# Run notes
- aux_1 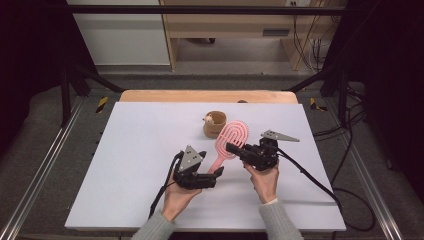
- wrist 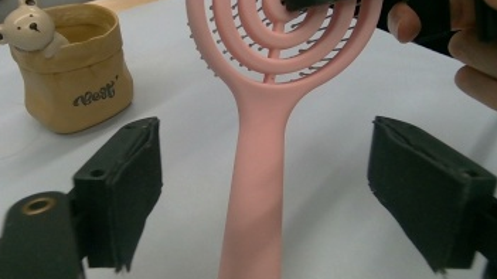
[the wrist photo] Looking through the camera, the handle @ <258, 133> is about 124 mm away.
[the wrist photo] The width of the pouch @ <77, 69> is 77 mm.
